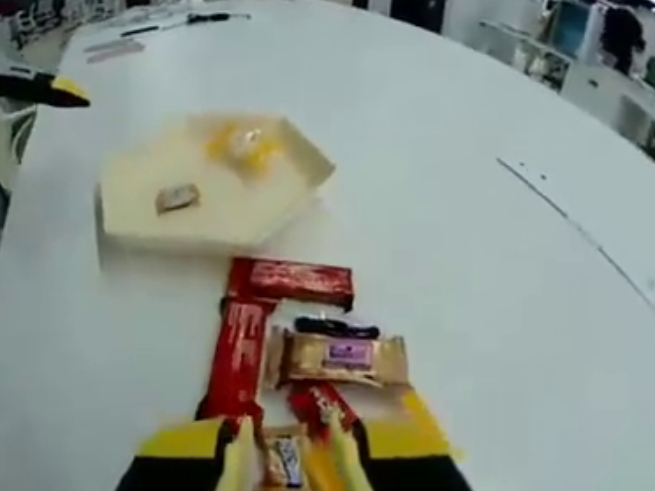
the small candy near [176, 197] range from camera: 12 inches
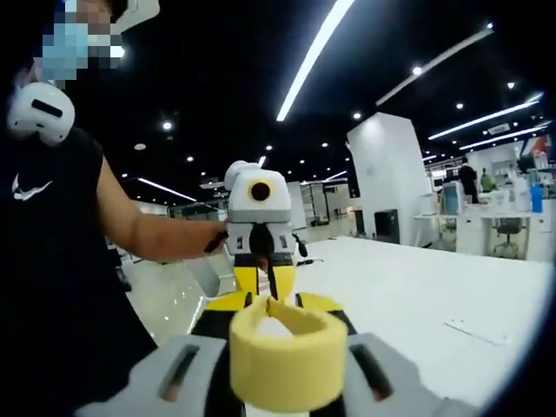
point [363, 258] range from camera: 43 inches
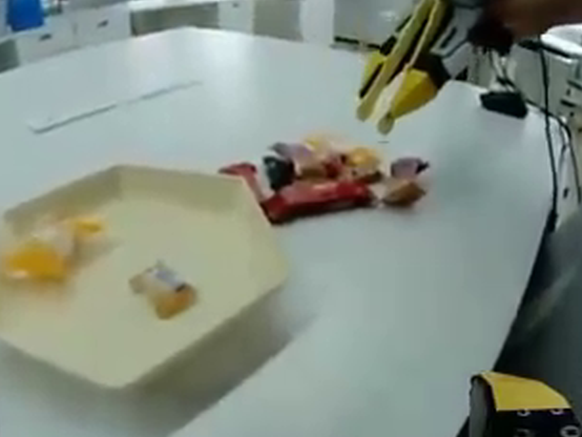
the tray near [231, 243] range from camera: 11 inches
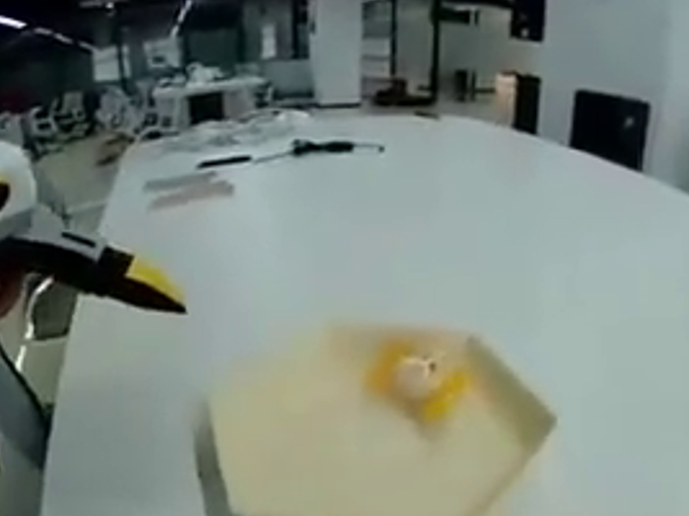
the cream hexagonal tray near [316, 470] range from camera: 12 inches
